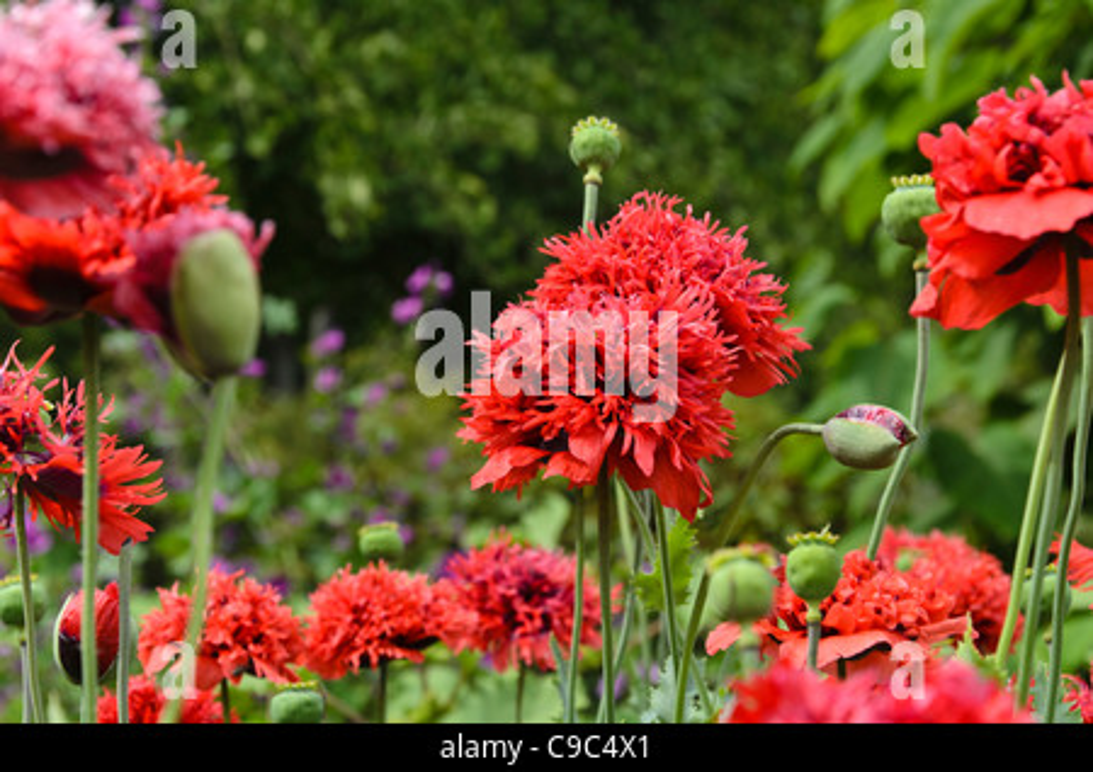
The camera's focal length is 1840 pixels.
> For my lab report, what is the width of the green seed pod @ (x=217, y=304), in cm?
Around 2.2cm
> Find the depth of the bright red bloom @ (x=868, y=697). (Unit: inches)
Around 19.8in
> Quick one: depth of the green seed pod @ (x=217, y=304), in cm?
Around 45.2cm
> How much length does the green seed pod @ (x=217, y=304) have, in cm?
Around 3.6cm
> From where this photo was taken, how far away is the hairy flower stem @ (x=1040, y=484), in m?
Around 0.619m
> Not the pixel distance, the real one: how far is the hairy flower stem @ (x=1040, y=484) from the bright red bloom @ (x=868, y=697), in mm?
Around 150mm
